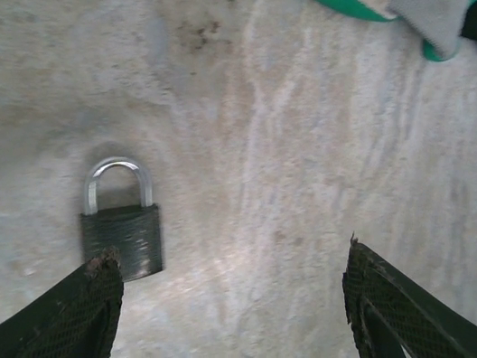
the silver shackle depth: 14.4 cm
end effector tip to the small dark padlock distance: 6.2 cm
the silver shackle horizontal offset from tool tip: left by 5.8 cm
